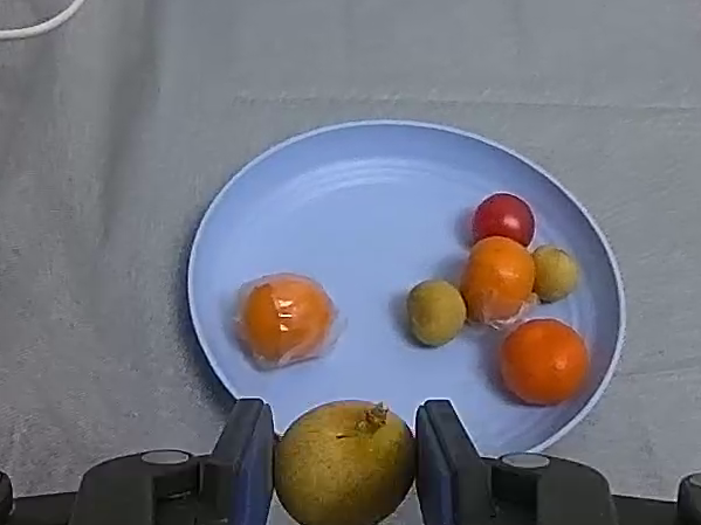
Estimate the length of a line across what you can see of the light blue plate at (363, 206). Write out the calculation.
Real span ≈ 19.6 cm
Edges: (190, 255), (622, 310)
Span in the image = √((622 − 190)² + (310 − 255)²) = 435 px
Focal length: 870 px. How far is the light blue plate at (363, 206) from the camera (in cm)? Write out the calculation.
Depth = focal length × real span ÷ span in the image = 870 × 19.6 ÷ 435 = 39.2 cm
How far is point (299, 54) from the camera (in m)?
0.514
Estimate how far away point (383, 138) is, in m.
0.442
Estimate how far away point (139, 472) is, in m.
0.099
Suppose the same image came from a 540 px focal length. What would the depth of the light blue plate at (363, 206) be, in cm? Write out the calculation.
Depth = focal length × real span ÷ span in the image = 540 × 19.6 ÷ 435 = 24.3 cm
